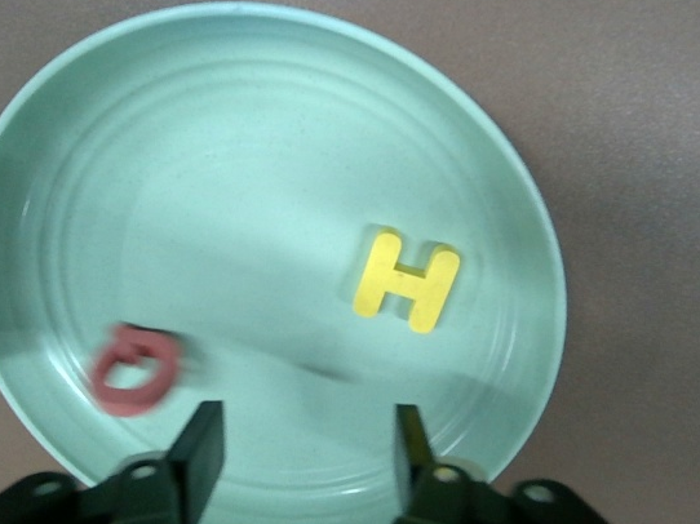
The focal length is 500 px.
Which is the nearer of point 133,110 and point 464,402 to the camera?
point 133,110

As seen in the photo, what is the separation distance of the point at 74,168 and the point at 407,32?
0.12 metres

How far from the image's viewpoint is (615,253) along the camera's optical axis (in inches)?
6.84

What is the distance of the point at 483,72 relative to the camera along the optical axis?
6.12 inches

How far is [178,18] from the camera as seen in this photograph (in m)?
0.13

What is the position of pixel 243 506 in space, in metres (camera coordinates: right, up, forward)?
(-0.044, -0.102, 0.208)

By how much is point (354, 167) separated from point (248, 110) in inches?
1.53

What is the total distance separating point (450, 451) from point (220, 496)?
0.321 feet

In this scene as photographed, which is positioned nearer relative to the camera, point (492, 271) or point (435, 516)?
point (435, 516)

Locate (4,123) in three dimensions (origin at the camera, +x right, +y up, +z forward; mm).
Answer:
(-101, 41, 143)

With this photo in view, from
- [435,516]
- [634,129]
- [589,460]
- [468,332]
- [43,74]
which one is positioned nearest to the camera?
[435,516]

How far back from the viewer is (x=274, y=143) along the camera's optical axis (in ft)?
0.54

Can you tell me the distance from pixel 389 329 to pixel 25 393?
0.14m

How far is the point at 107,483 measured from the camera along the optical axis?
117 mm

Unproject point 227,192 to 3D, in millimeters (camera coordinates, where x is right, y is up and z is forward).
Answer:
(-42, 24, 171)

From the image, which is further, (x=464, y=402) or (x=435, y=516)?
(x=464, y=402)

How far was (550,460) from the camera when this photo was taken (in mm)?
208

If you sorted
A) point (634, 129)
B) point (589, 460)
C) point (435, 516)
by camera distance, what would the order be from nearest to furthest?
point (435, 516) → point (634, 129) → point (589, 460)

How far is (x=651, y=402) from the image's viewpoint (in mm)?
194

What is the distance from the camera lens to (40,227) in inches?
6.79

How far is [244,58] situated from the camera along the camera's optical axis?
0.15m

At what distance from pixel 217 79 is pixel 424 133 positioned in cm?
6.6

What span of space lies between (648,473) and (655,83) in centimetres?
15.4
